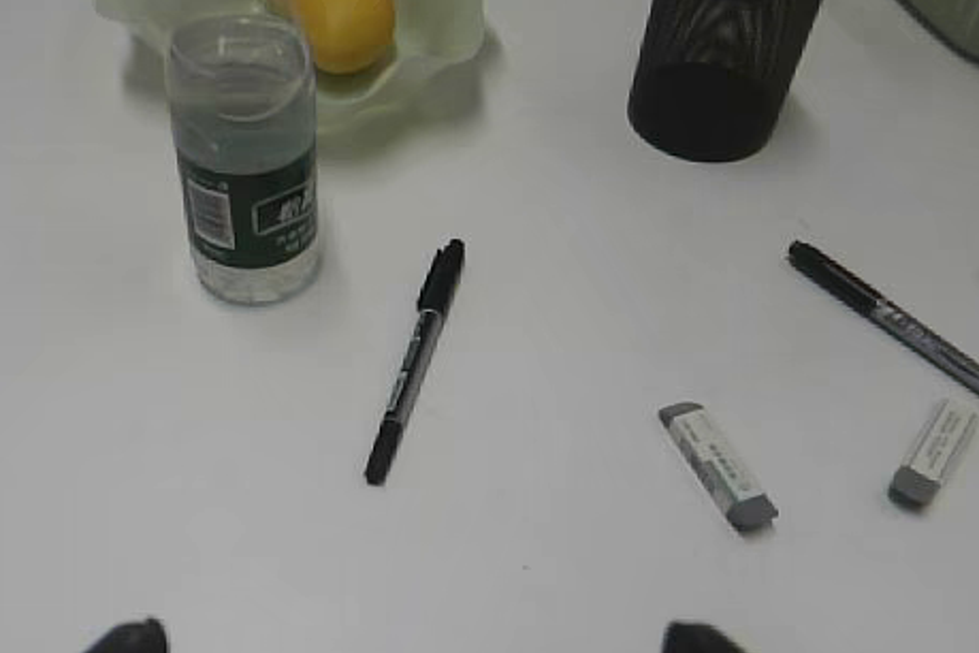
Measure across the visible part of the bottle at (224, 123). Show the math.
True span ≈ 5.6 cm
Edge pixels: (174, 125), (315, 121)
Span in pixels = √((315 - 174)² + (125 - 121)²) = 141 px
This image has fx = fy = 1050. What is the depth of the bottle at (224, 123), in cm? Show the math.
Depth = focal length × true span / span in pixels = 1050 × 5.6 / 141 = 41.7 cm
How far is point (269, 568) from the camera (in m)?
0.40
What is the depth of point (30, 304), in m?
0.48
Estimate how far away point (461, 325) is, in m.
0.47
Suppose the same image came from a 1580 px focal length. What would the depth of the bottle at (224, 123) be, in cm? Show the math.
Depth = focal length × true span / span in pixels = 1580 × 5.6 / 141 = 62.8 cm
